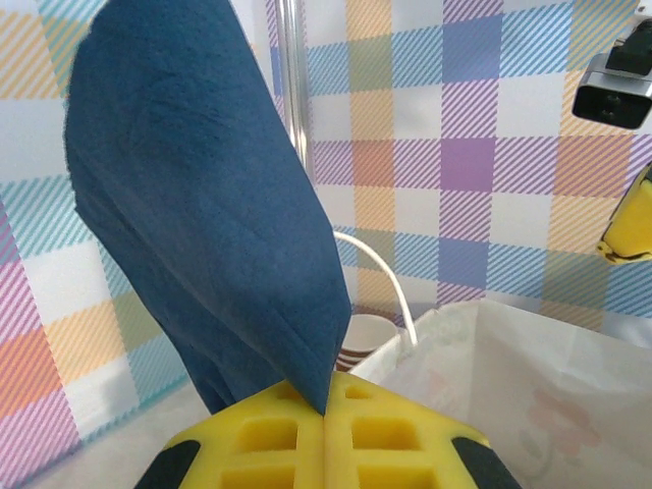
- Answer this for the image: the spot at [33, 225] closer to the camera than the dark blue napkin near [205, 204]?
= No
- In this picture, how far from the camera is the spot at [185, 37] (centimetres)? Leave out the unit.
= 6.6
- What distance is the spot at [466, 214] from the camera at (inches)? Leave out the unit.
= 27.4
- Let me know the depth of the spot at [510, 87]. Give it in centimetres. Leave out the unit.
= 60.2
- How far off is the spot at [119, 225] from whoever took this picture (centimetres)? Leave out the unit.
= 9.2
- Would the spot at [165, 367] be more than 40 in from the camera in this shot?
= No
